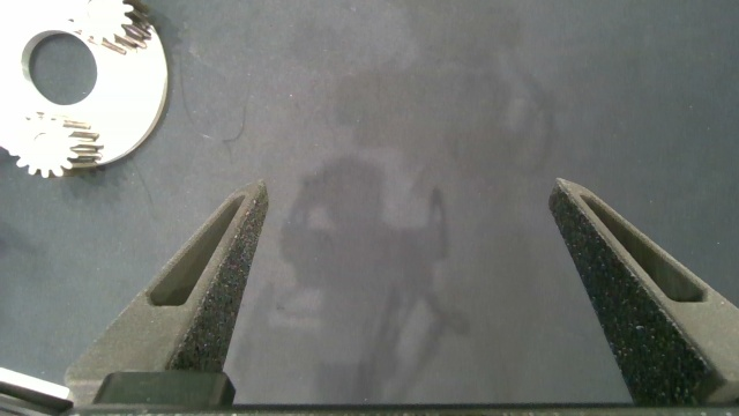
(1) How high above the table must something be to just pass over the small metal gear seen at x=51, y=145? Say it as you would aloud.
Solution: three centimetres
